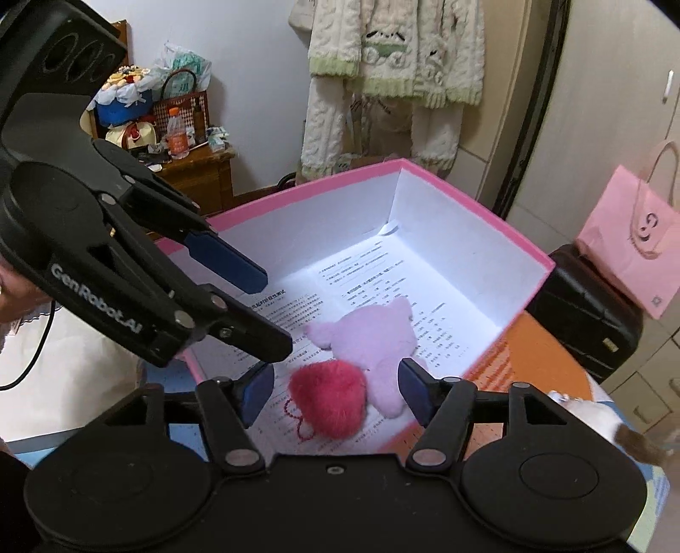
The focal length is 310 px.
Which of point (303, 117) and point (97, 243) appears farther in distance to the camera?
point (303, 117)

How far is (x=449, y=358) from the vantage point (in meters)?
0.292

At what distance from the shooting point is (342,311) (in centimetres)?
32.0

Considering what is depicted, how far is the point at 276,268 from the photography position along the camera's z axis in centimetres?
31.9

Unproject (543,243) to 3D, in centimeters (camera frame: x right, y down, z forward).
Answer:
(65.3, -16.4, 82.7)

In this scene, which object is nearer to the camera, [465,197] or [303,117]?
[465,197]

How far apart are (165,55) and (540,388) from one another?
137.3 cm

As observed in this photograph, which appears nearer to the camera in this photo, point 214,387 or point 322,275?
point 214,387

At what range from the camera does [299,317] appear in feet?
1.018

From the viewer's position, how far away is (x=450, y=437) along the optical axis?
0.064m

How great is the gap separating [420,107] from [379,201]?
81.0 centimetres

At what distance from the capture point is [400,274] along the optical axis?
1.185ft

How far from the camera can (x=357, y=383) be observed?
0.229m

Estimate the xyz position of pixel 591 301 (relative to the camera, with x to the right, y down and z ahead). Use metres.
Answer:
(0.623, 0.013, 0.580)

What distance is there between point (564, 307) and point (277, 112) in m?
1.335

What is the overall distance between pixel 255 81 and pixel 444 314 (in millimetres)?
1274

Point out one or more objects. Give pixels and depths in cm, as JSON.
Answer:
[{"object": "fluffy red heart-shaped plush", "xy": [330, 402], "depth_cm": 21.8}]

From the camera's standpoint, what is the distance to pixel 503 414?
0.082 metres
